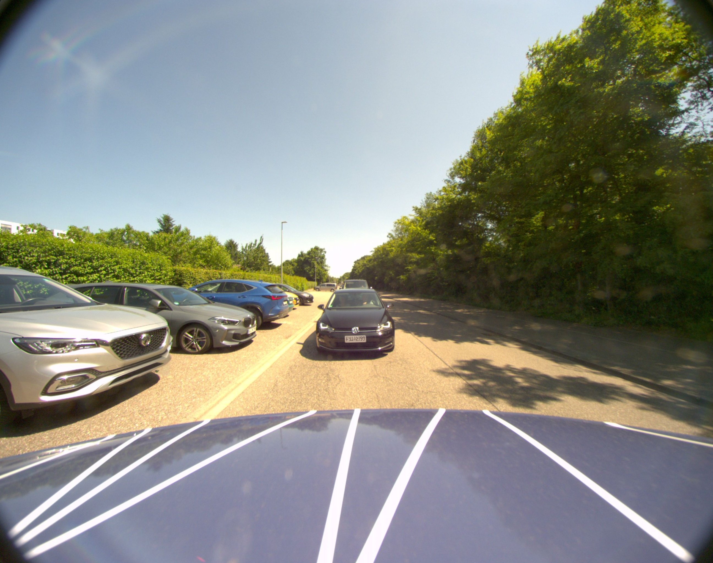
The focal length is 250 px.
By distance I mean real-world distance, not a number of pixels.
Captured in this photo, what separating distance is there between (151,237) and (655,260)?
71.9 ft

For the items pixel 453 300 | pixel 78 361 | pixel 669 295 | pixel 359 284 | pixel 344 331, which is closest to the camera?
pixel 78 361

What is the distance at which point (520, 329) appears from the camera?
9773mm

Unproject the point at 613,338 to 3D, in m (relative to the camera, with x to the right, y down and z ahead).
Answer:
(8.07, 1.72, 7.90)

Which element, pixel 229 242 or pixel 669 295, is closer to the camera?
pixel 669 295

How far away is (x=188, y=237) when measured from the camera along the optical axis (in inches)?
613

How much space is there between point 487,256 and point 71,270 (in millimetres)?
24216

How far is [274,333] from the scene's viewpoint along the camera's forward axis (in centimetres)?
848

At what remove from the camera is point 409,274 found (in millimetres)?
38572

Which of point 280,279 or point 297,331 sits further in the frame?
point 280,279

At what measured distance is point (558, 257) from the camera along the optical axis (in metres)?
11.2

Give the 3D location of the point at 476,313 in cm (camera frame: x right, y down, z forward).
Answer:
(696, 173, 1468)

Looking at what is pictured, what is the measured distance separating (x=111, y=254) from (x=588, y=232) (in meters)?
17.5

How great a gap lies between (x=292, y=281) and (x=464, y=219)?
2555 cm

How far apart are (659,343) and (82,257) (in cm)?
1734

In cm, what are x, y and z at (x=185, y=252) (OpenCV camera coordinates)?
(-1019, -187, 1482)

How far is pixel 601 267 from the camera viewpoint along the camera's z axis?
862 cm

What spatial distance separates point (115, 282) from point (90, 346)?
27.3ft

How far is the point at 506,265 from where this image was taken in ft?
61.6

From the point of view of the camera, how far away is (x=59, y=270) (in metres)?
7.07

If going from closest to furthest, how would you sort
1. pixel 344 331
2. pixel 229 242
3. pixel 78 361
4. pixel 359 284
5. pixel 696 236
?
pixel 78 361, pixel 344 331, pixel 696 236, pixel 359 284, pixel 229 242

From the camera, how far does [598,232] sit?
9.37 m

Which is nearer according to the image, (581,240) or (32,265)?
(32,265)
